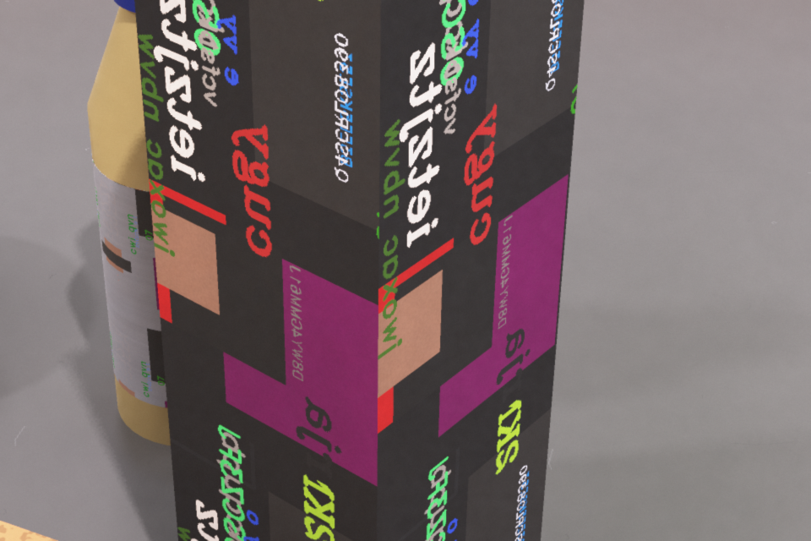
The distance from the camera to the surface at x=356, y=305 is 0.361 meters.
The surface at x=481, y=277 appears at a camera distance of 0.386 meters.
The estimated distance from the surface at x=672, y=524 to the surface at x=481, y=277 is 0.148 meters.
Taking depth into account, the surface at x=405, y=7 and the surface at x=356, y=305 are 0.069 meters apart.
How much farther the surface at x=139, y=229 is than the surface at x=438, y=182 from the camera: 0.126 meters.
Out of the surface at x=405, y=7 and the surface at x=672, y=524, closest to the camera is the surface at x=405, y=7.
